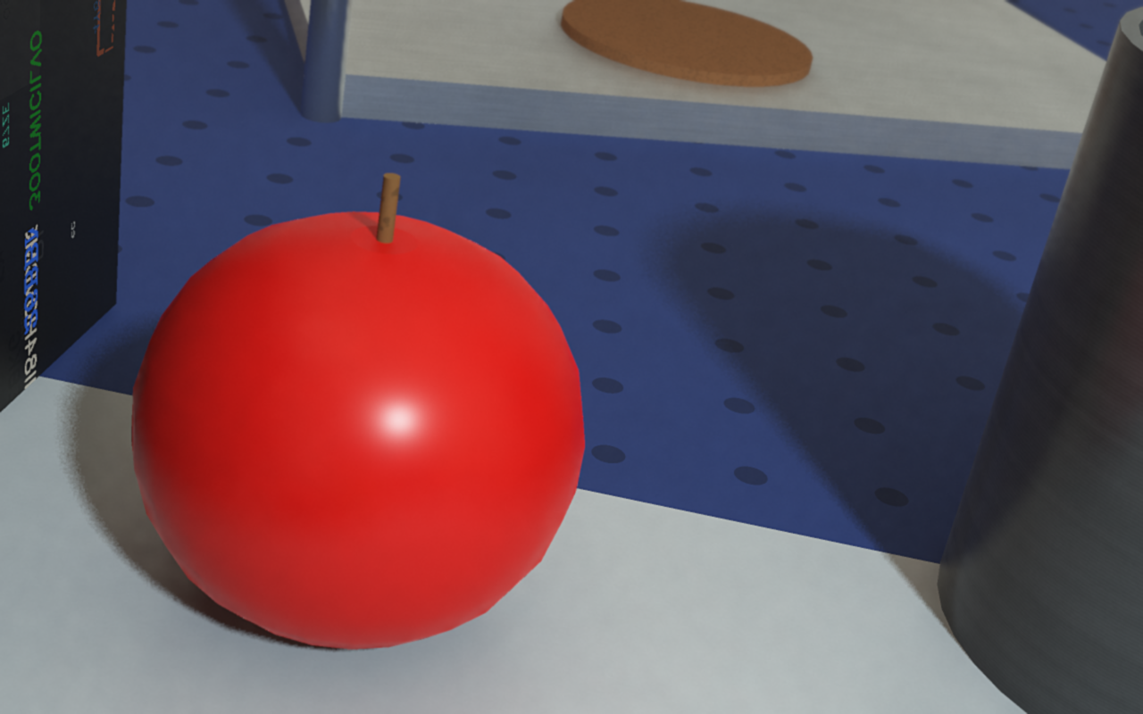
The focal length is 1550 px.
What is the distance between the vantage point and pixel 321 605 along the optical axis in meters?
0.22

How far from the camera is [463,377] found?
21.8 centimetres

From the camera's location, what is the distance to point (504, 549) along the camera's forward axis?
0.23m

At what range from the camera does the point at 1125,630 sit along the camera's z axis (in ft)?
0.81

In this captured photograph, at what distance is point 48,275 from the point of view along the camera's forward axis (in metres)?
0.30

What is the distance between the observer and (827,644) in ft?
0.89

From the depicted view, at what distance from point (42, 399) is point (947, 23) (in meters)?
0.46

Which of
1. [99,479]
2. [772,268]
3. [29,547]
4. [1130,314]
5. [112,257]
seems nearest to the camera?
[1130,314]

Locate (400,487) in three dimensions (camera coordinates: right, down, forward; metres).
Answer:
(-0.023, 0.018, 0.213)

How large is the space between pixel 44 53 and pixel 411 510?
4.73 inches

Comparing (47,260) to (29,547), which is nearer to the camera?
(29,547)

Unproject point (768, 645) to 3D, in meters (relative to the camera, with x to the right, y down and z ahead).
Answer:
(0.034, 0.050, 0.268)

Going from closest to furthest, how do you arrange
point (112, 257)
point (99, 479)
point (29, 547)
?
1. point (29, 547)
2. point (99, 479)
3. point (112, 257)

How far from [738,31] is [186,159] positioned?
0.753ft

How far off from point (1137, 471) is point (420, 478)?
110 millimetres

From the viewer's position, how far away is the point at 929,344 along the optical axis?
0.39 m

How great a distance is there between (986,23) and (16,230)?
48.5cm

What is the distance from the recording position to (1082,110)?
562 mm

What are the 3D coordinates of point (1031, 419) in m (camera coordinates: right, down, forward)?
(0.076, 0.010, 0.258)

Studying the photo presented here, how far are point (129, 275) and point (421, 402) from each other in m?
0.16

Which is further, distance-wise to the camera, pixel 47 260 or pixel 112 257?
pixel 112 257

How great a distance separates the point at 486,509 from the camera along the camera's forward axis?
0.22m
